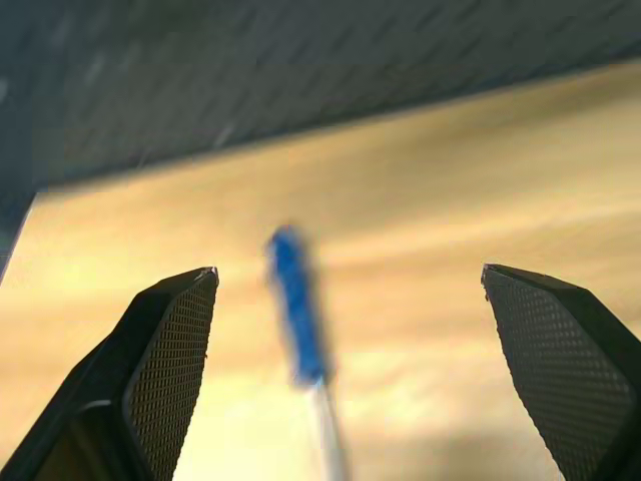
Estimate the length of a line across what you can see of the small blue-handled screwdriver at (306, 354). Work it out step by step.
Real size ≈ 1.5 cm
Endpoints: (295, 357), (323, 351)
Size in the image = sqrt((323 - 295)^2 + (357 - 351)^2) = 29 px
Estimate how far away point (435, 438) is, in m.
0.180
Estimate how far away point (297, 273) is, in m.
0.232
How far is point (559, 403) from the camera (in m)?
0.073
